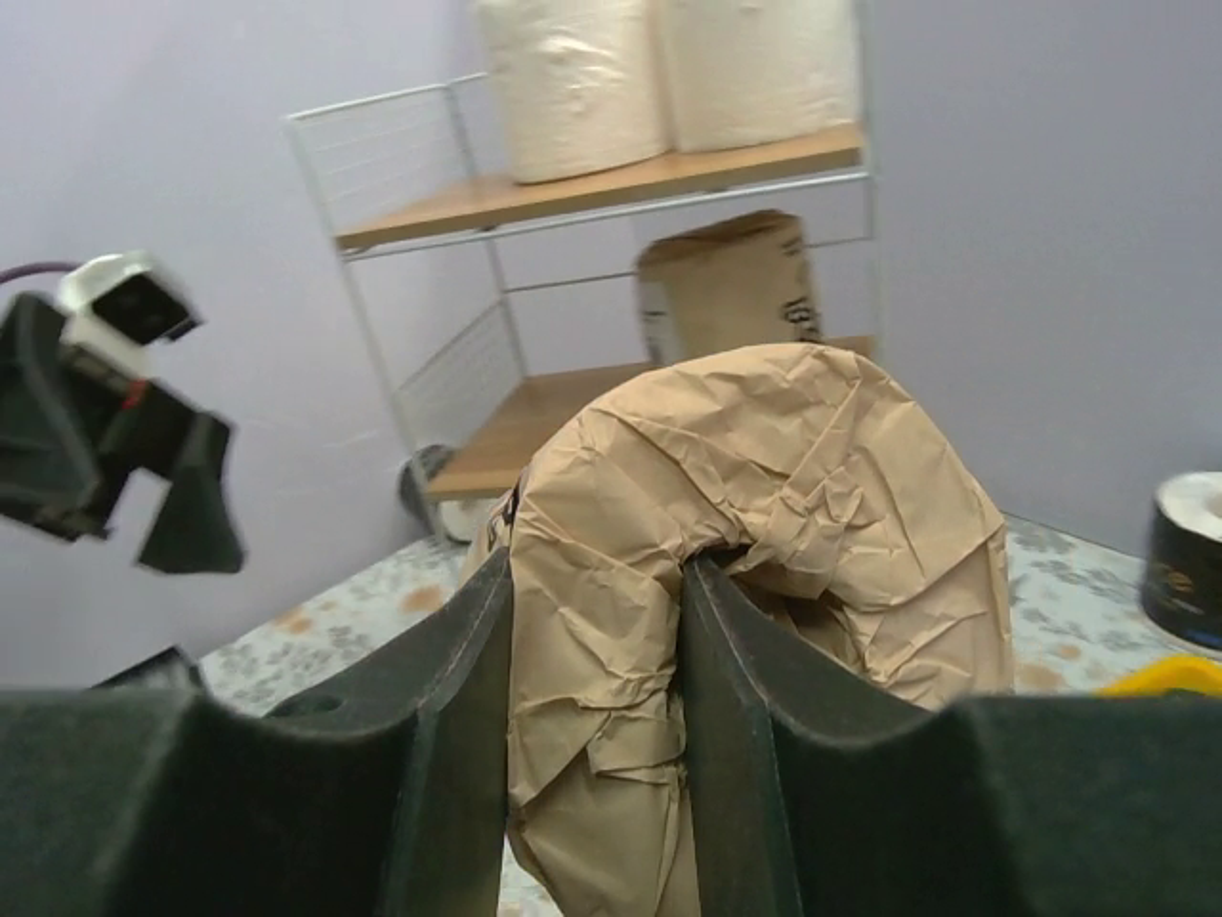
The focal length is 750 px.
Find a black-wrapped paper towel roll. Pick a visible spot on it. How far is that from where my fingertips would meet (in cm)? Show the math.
Where the fingertips would meet: pixel (604, 563), depth: about 14.9 cm
Black-wrapped paper towel roll: pixel (1180, 591), depth: about 54.5 cm
Forward = object depth - fingertip depth = 54.5 - 14.9 = 39.6 cm
Right of the fingertips: about 42.0 cm
Down from the fingertips: about 7.2 cm
Distance = sqrt(forward^2 + right^2 + down^2) = sqrt(39.6^2 + 42.0^2 + 7.2^2) = 58.2 cm
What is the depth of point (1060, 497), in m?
0.708
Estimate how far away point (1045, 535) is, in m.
0.700
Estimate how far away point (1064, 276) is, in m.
0.621
